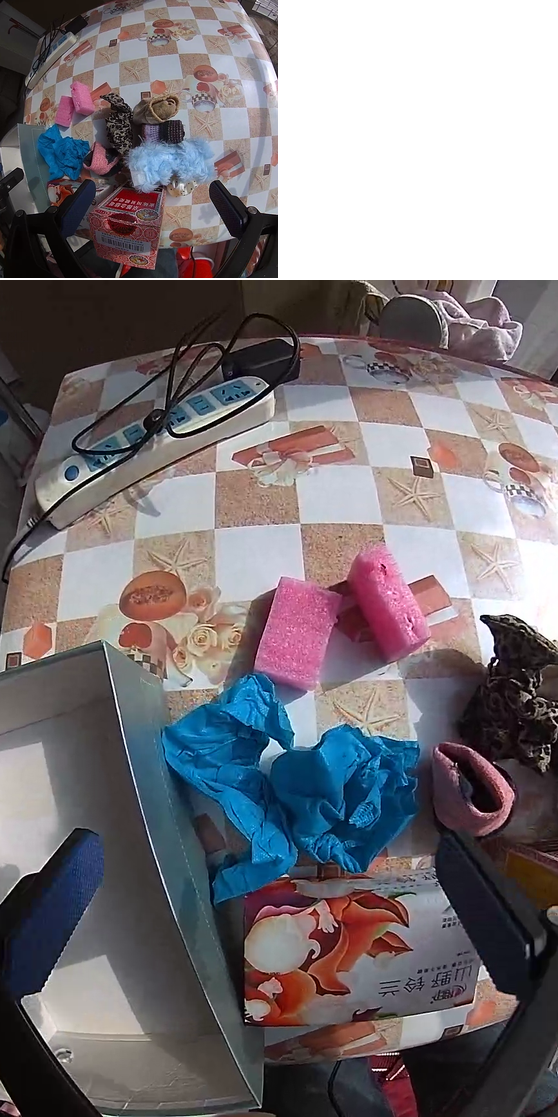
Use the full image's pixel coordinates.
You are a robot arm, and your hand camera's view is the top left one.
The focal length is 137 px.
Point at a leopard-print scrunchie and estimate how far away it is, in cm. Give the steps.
Position in the image: (119, 122)
Edge pixels: (106, 125), (130, 121)
Size in pixels = sqrt((130 - 106)^2 + (125 - 121)^2) = 24 px
Physical size: about 4.0 cm
Depth = focal length * physical size / size in pixels = 137 * 4.0 / 24 = 22.8 cm
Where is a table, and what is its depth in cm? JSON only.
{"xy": [228, 127], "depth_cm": 23.8}
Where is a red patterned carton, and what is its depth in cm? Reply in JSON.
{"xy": [128, 220], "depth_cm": 11.9}
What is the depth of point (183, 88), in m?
0.248
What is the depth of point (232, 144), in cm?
23.7
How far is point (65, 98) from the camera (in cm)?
26.5
